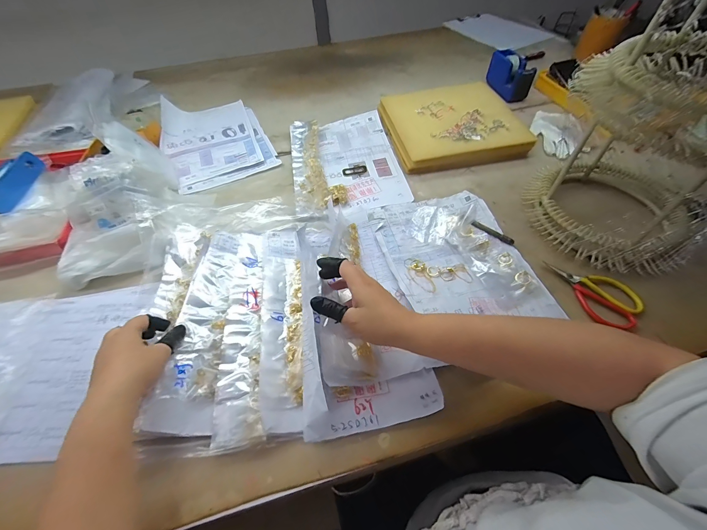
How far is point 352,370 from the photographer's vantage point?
0.354 m

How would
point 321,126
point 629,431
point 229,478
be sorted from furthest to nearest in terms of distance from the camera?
point 321,126, point 229,478, point 629,431

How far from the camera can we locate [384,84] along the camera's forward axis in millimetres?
819

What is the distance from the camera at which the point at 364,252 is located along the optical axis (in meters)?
0.486

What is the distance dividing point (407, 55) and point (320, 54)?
0.971 feet

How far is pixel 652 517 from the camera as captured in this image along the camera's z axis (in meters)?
0.200

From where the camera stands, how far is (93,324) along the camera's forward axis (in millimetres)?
429

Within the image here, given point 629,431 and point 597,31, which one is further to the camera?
point 597,31

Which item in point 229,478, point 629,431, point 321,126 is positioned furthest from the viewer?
point 321,126

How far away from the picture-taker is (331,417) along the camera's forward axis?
13.48 inches

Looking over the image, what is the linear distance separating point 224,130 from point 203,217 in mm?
319

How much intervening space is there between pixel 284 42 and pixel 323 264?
1.878 meters

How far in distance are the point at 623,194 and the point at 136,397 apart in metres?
0.778

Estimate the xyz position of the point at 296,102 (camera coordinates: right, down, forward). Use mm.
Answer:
(-153, -440, 815)

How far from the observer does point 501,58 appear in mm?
734

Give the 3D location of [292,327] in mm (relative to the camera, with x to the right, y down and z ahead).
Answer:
(-81, 83, 401)

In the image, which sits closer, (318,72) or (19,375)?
(19,375)

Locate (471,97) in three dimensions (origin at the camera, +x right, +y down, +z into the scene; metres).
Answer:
(0.269, -0.382, 0.686)

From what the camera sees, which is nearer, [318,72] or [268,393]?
[268,393]

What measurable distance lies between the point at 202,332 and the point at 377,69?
2.807 ft

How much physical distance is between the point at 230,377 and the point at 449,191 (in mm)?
480

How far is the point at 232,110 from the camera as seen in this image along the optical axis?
0.772m

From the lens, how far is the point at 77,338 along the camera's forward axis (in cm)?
41.3
